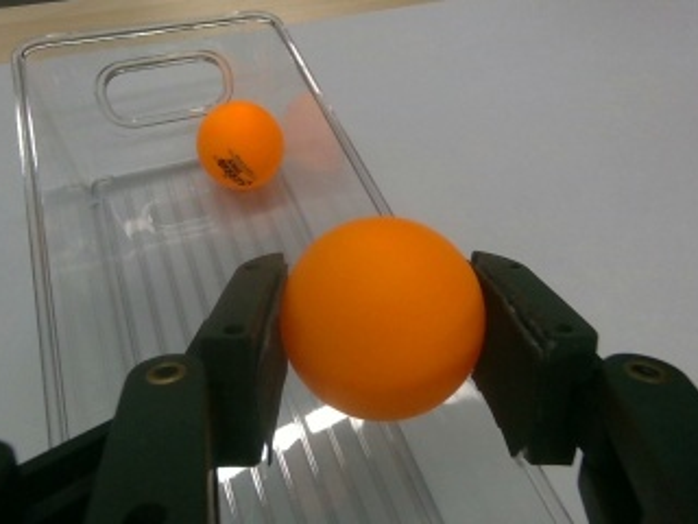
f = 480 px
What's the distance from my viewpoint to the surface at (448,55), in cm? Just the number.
31.5
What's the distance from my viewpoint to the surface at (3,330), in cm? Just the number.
18.4
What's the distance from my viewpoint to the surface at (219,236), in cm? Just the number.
21.8
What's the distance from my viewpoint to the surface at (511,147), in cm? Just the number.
27.7
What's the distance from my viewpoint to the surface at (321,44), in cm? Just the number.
30.3
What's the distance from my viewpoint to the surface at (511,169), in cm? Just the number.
26.7
